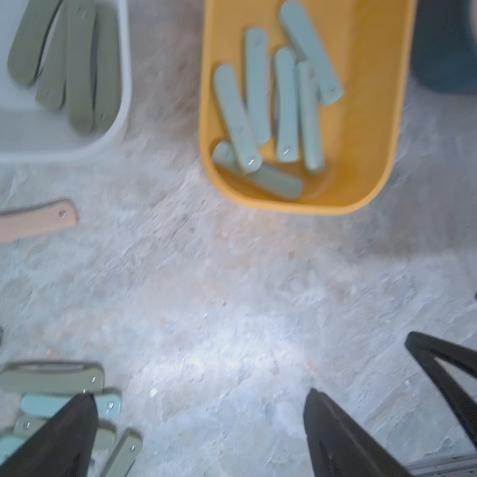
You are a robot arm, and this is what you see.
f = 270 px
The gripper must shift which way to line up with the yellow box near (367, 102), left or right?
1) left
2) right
2)
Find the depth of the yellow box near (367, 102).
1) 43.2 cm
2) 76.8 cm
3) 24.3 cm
3)
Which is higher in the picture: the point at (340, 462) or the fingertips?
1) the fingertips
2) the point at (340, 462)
1)
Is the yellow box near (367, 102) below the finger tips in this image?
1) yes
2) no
2)
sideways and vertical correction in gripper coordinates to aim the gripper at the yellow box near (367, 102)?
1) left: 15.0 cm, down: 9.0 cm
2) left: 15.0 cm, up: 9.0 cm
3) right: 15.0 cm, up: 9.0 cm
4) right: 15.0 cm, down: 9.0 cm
3)
